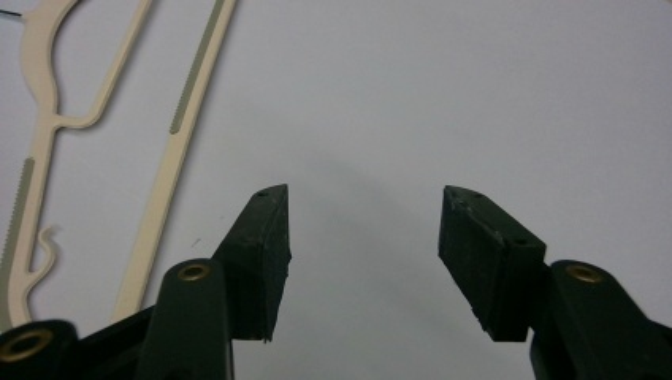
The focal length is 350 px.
What's the range from the camera to point 254,189? Answer in inches. Round it.
Answer: 8 in.
please estimate depth for point 173,257
Answer in inches. Round it.
Answer: 7 in.
How much distance separates the camera from point 558,216? Answer in inches. Round it.
Answer: 8 in.
If I'm looking through this camera, how far away is point 35,197? Answer in inches. Round it.
Answer: 8 in.
Find the distance between point 42,95 and the camera. Answer in inches. Round it.
Answer: 9 in.
How far away from the viewer does point 91,40 sit? Answer in inches. Round it.
Answer: 9 in.
